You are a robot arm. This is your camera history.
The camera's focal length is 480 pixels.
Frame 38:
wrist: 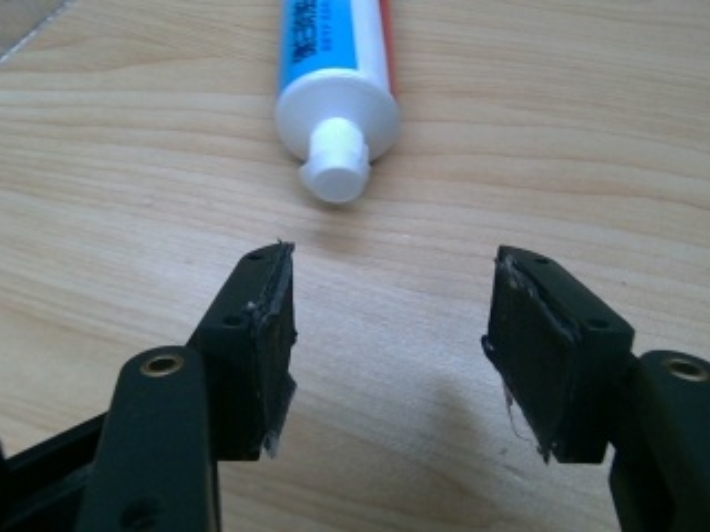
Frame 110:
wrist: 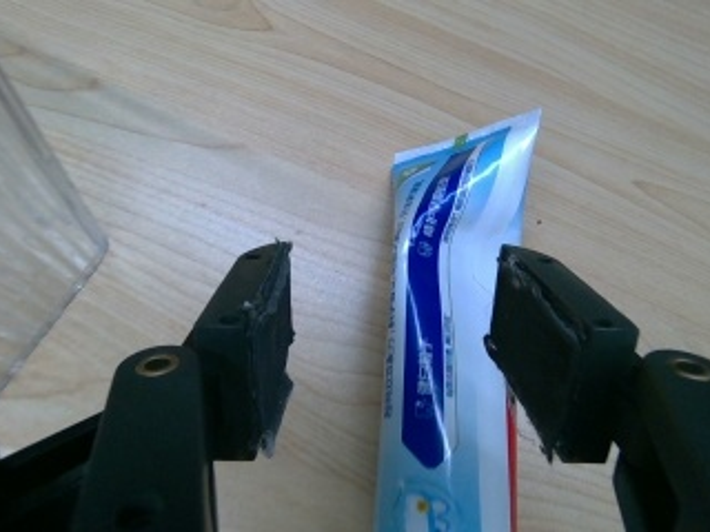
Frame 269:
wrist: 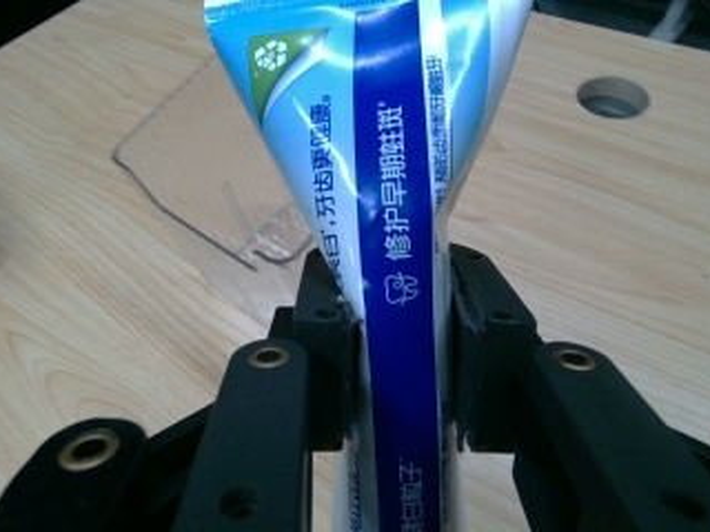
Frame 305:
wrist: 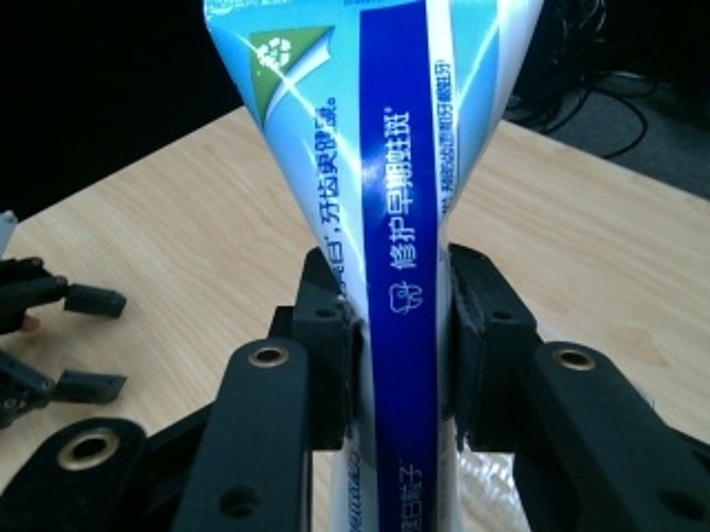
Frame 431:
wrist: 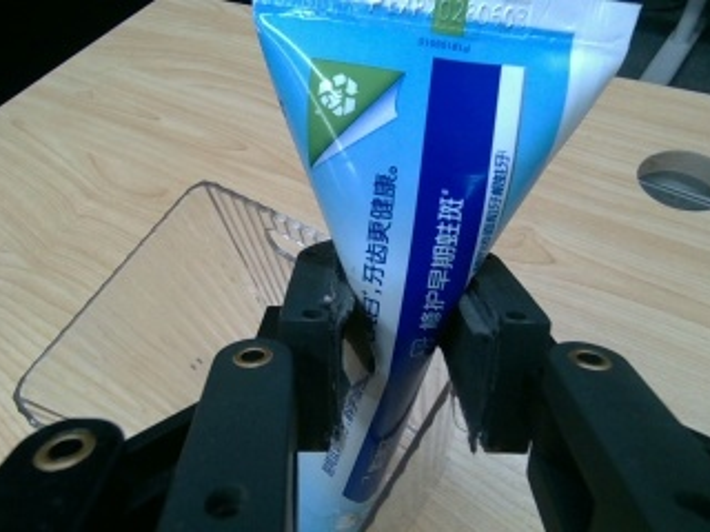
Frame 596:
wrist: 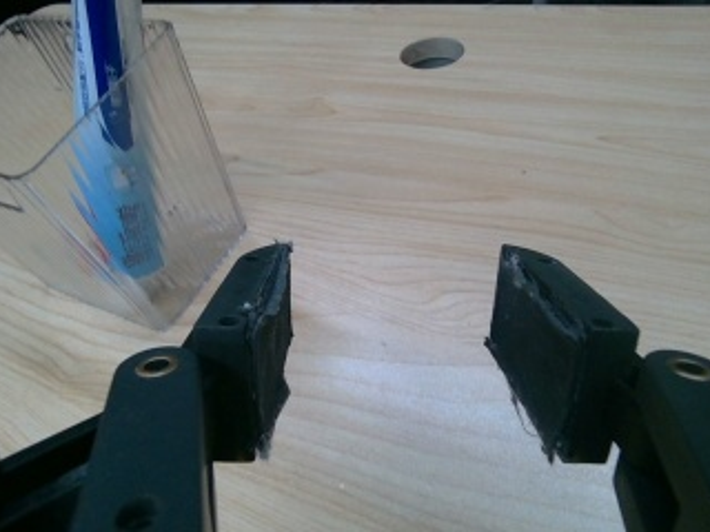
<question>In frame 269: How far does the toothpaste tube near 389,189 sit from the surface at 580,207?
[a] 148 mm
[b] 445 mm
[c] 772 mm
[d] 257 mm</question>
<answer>[d]</answer>
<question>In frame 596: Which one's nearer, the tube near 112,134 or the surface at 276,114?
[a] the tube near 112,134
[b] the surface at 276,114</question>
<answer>[a]</answer>
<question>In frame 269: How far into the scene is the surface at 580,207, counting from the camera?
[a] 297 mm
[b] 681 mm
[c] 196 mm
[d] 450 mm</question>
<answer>[a]</answer>
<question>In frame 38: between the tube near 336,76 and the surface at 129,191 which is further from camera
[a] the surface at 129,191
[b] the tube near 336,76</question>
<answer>[a]</answer>
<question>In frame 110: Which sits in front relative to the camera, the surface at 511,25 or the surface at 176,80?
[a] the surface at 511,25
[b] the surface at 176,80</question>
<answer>[b]</answer>
